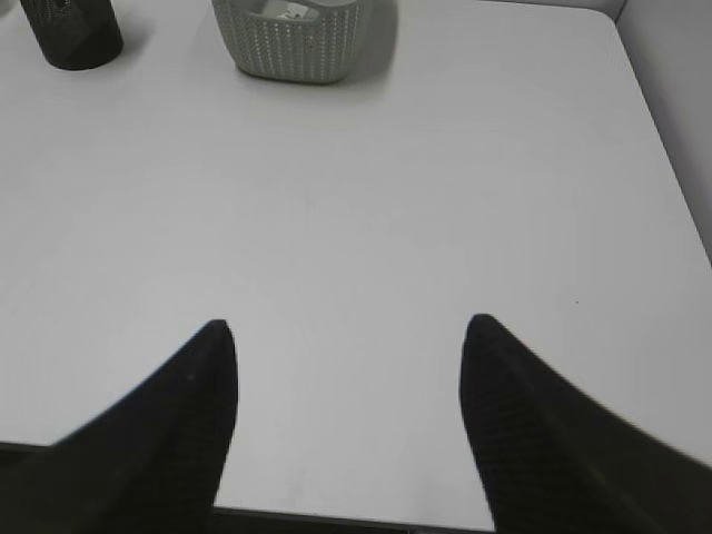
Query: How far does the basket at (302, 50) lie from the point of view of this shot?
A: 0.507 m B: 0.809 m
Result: A
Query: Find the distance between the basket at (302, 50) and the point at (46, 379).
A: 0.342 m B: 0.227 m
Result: A
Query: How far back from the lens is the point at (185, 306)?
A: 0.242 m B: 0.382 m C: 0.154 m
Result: B
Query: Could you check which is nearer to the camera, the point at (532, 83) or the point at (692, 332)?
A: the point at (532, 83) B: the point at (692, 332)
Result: B
